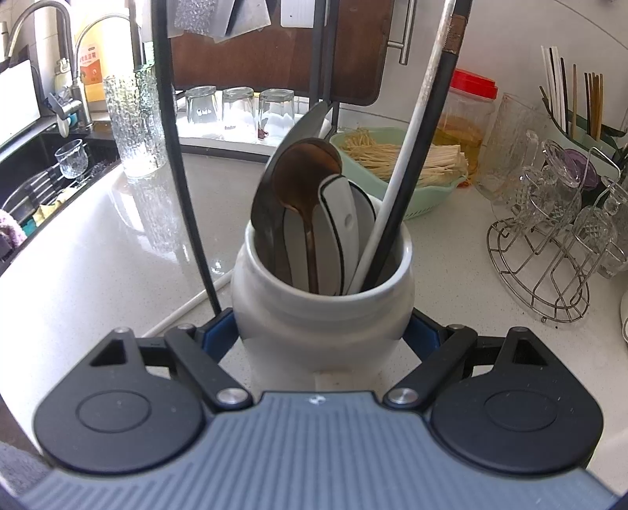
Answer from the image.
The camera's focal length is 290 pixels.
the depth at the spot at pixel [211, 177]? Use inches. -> 15.1 inches
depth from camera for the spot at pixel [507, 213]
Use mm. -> 361 millimeters
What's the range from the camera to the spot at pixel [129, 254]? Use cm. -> 27.6 centimeters
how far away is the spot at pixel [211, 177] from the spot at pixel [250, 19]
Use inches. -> 8.9 inches
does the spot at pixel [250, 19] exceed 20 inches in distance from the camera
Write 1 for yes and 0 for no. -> 0
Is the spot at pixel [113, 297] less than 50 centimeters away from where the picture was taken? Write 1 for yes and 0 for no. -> 1
